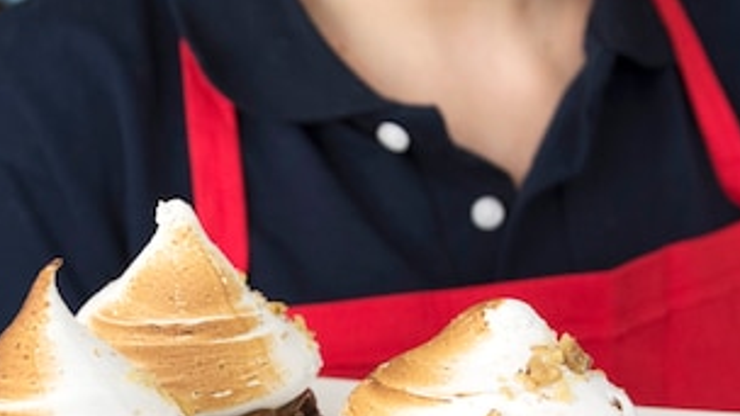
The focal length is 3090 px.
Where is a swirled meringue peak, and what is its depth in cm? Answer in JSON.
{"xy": [490, 407], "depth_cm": 78.2}
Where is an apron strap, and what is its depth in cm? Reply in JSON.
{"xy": [702, 83], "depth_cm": 105.4}
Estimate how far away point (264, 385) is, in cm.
82.2
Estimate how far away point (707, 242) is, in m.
1.023
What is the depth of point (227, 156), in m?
0.985
